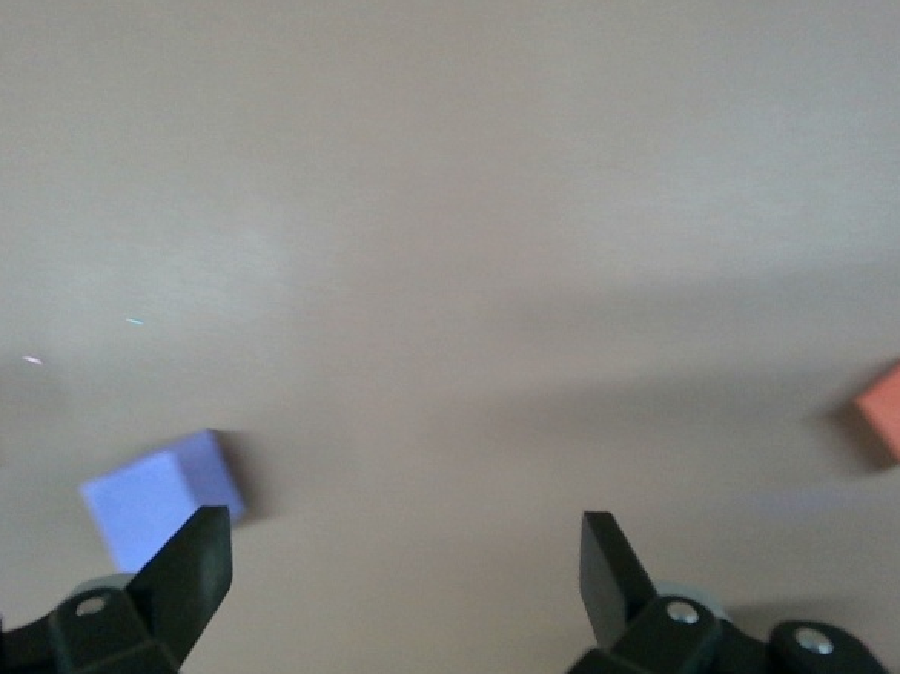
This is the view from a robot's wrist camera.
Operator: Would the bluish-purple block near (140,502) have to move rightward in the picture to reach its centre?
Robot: yes
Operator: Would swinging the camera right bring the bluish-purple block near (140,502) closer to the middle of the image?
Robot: no
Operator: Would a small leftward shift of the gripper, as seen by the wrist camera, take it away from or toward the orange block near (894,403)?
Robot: away from
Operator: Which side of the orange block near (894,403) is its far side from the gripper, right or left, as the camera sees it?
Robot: right
